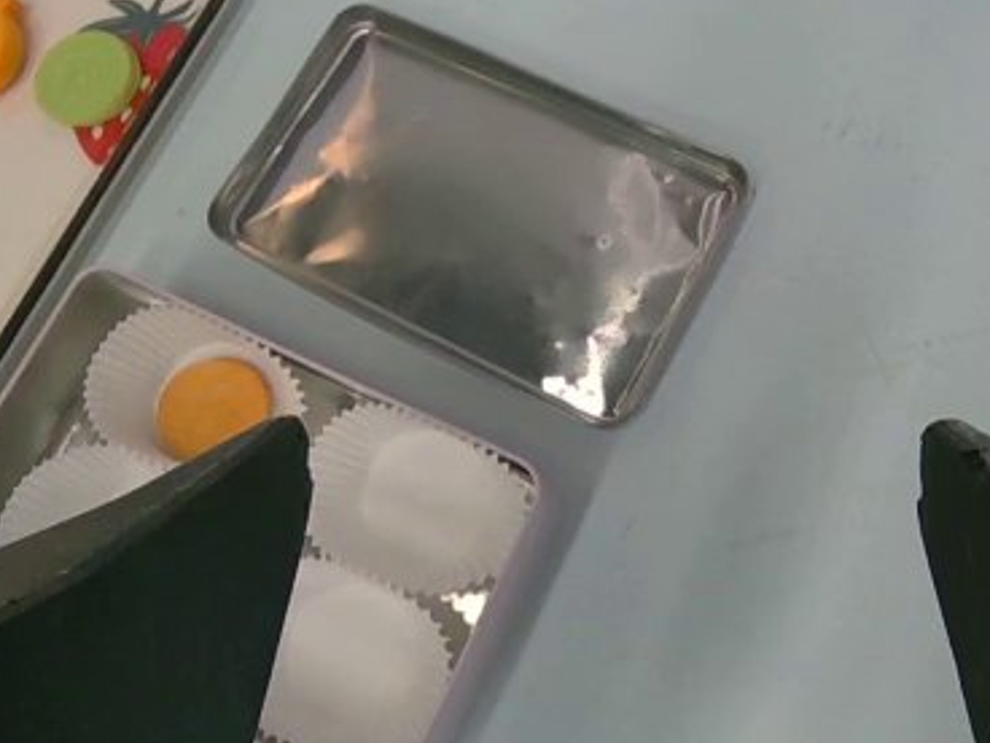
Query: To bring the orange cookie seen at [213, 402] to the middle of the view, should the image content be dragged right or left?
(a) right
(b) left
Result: (a) right
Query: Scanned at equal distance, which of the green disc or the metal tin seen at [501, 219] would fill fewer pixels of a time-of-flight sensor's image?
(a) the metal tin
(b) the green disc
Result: (b) the green disc
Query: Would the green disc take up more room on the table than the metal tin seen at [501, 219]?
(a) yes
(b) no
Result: (b) no
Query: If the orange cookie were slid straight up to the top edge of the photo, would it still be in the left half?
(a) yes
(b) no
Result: (a) yes
